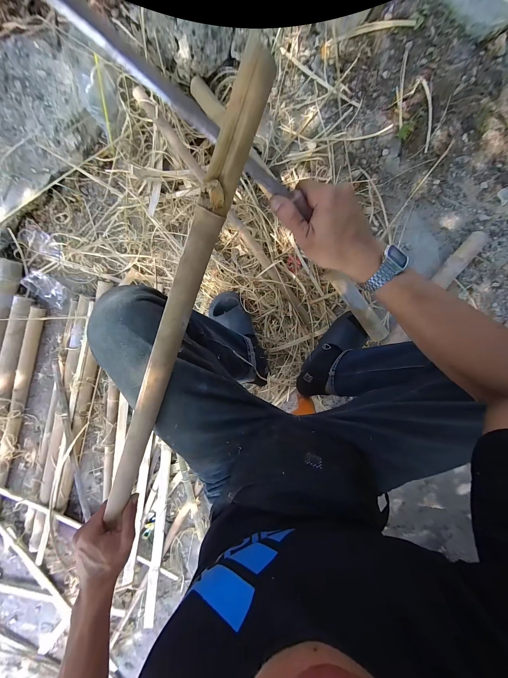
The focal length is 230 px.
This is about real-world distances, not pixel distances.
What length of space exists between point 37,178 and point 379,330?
107.2cm

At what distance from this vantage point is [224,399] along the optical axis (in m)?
0.399

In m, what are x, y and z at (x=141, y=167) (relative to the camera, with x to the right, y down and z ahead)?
(-0.329, -0.502, 0.684)

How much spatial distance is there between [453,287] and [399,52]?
712 mm

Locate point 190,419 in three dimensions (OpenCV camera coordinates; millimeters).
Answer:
(-101, 127, 372)

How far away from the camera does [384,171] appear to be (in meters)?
0.743

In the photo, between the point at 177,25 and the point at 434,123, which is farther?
the point at 434,123

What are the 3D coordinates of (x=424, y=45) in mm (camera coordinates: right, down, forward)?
(493, -848, 677)

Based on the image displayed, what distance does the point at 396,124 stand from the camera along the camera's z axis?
712 millimetres

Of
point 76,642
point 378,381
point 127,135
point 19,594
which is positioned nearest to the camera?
point 76,642

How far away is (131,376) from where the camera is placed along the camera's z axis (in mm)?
320

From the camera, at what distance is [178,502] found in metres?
0.819

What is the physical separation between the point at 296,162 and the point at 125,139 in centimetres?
49.7

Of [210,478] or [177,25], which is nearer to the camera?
[210,478]

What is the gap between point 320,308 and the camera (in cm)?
76.0

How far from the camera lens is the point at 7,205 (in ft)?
2.219

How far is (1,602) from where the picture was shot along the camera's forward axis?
0.873 metres

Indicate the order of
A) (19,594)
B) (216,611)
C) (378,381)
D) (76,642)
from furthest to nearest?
(19,594) > (378,381) > (76,642) > (216,611)

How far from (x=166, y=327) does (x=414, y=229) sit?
85.5cm

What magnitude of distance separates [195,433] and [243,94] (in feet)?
1.378

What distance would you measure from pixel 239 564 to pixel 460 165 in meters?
1.171

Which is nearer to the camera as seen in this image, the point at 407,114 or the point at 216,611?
the point at 216,611

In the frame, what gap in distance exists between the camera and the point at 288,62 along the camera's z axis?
2.191 ft
